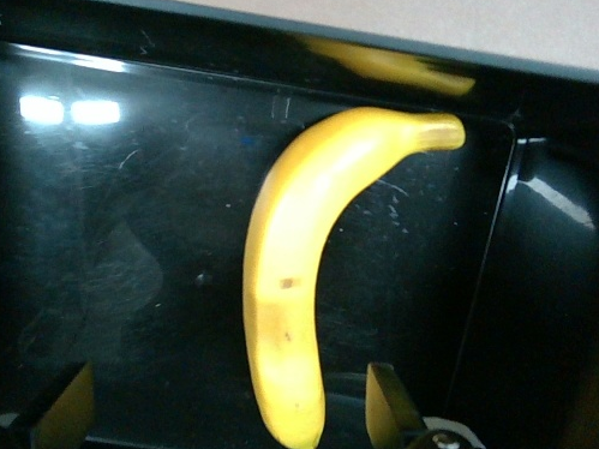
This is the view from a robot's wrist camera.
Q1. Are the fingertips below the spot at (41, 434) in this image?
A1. Nope.

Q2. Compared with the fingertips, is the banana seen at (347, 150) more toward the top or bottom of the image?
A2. The banana seen at (347, 150) is closer to the top edge than the fingertips.

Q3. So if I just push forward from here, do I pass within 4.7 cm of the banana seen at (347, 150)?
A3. Nope

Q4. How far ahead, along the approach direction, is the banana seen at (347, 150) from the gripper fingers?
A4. Still 0.051 m.

